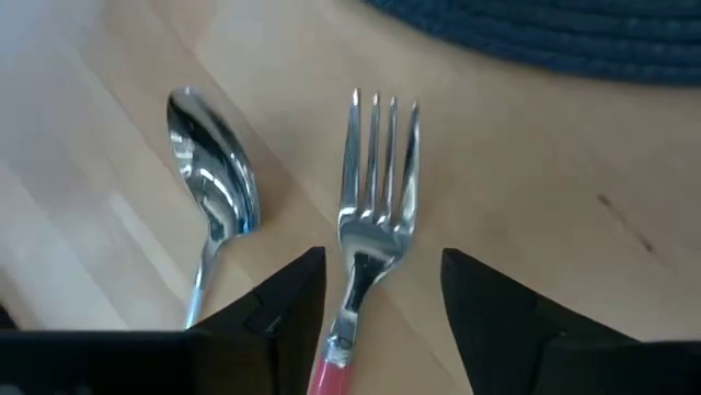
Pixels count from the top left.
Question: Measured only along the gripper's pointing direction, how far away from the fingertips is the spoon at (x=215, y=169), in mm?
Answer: 19

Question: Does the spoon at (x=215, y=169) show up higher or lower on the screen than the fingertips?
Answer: higher

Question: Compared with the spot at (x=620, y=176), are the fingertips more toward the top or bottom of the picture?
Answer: bottom

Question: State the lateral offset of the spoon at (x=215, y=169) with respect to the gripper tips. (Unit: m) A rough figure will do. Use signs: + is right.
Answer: -0.06

